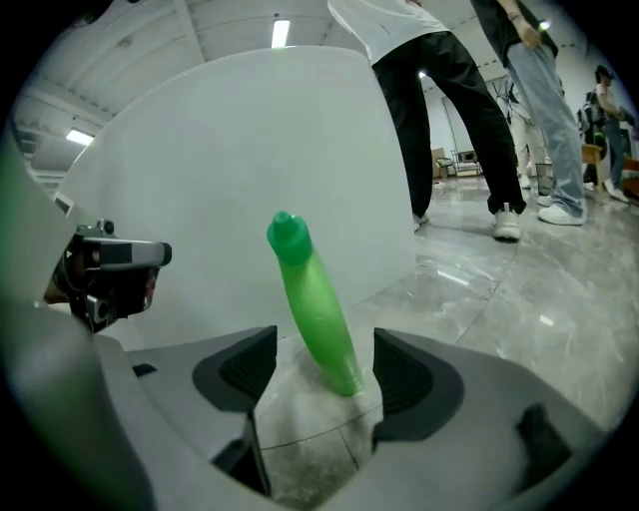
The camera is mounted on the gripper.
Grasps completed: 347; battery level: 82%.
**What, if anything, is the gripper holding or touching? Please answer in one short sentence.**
The gripper does not appear to be holding anything, although a green bottle is positioned between its open jaws.

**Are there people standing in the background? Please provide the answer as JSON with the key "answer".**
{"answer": "yes"}

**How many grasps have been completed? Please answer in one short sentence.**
A total of 347 grasps have been completed.

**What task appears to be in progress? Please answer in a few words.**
Picking up or placing a bottle

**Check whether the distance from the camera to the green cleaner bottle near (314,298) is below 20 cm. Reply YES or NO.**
YES

